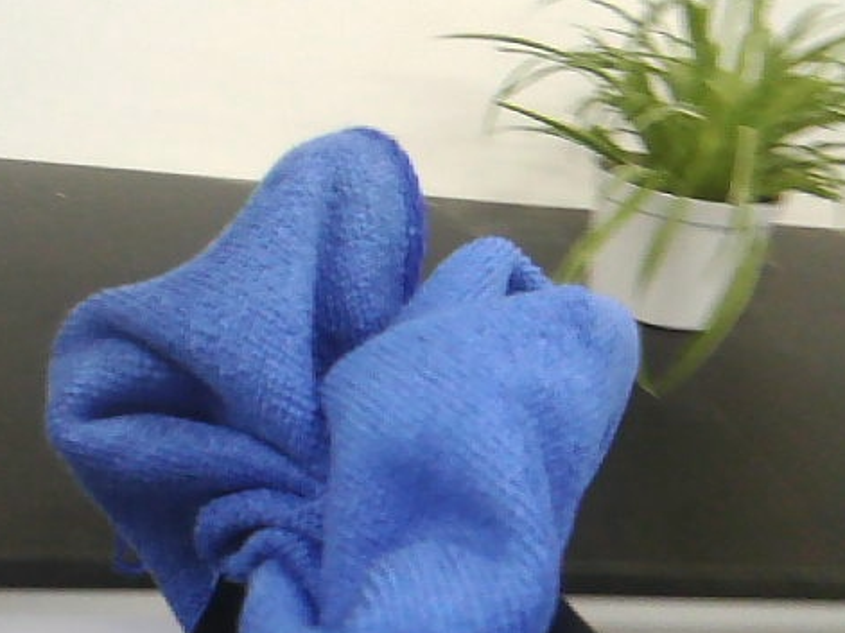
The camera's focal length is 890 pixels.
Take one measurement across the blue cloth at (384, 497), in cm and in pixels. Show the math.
True size ≈ 7.4 cm
Edges: (177, 619), (639, 349)
Size in pixels = sqrt((639 - 177)^2 + (619 - 349)^2) = 535 px
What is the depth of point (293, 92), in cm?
110.0
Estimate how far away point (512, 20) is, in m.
1.098
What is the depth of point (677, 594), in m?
0.546
